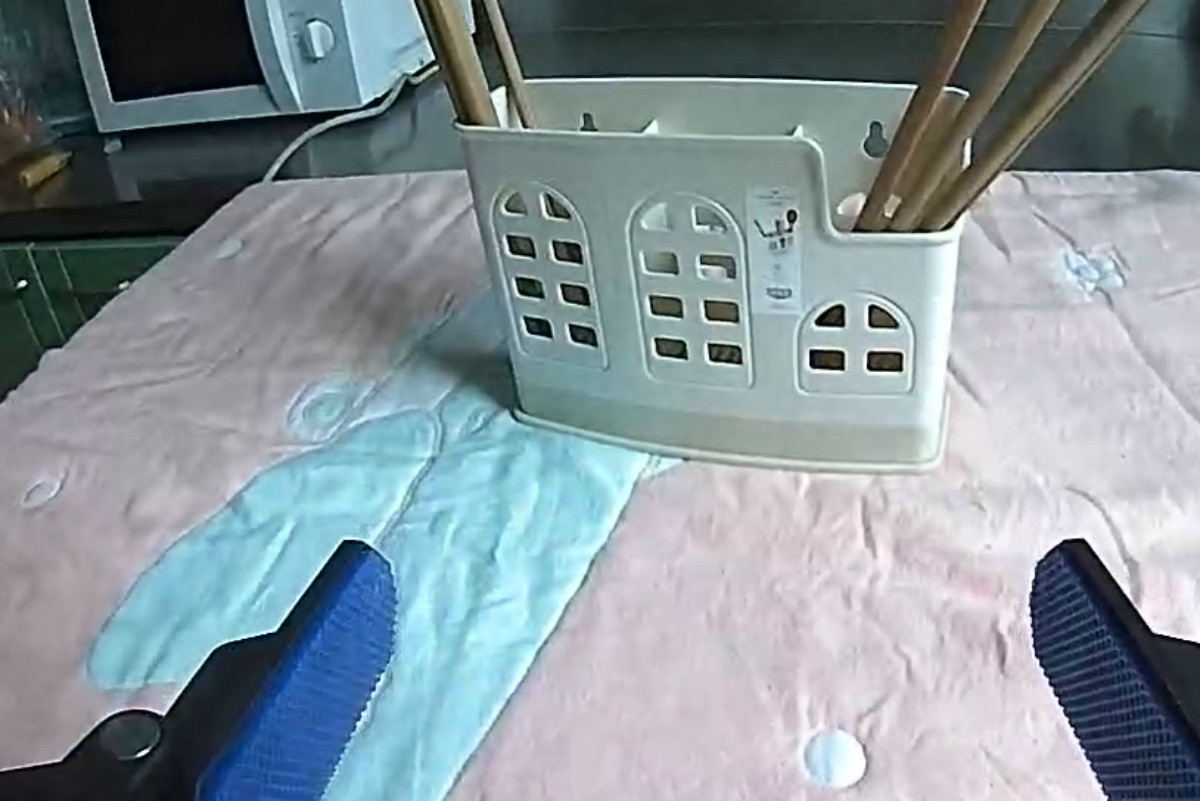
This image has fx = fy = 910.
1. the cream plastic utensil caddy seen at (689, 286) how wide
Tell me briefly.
I'd put it at 18.7 centimeters.
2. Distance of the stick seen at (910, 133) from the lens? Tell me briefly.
I'd say 31.2 centimeters.
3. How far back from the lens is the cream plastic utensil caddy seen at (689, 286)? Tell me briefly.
Close to 34.2 centimeters.
